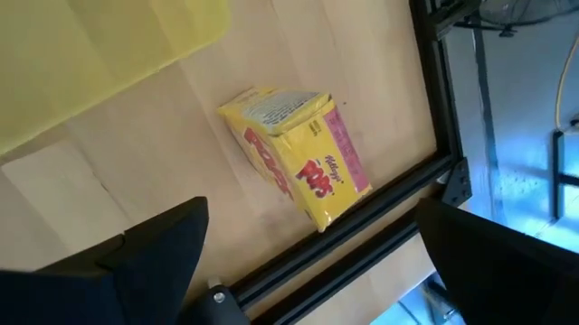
[INFO] the yellow carton seen at (298, 154) relative offset (hand frame): left: 0.5cm; up: 0.5cm; forward: 4.9cm
